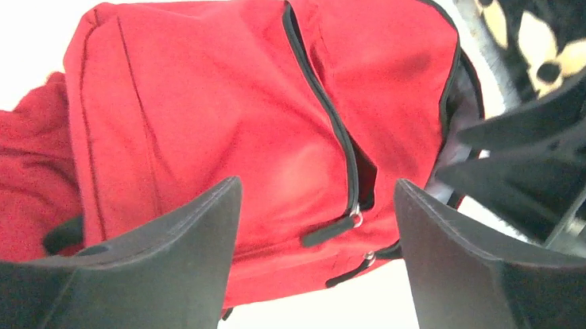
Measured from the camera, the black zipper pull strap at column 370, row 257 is 314 millimeters away.
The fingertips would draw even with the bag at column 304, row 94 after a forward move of 124 millimeters.
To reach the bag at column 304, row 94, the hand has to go left.
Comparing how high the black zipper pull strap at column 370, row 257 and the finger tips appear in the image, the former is lower.
